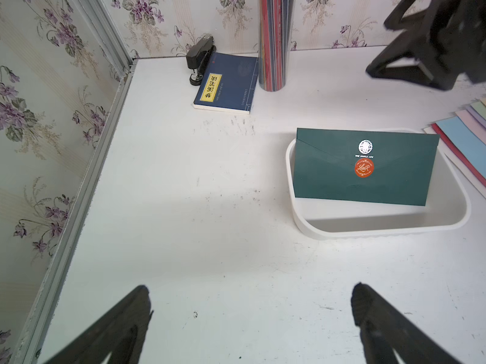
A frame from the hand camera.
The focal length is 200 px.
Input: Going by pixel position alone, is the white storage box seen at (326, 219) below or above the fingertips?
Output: Above.
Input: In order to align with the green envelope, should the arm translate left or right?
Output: Right.
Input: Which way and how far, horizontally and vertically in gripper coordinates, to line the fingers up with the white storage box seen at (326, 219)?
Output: Right 4.6 in / down 4.6 in.
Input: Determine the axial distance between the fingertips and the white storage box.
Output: 8.2 in.
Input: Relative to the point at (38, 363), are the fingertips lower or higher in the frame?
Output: Higher.
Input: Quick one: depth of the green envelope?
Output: 12.3 in.
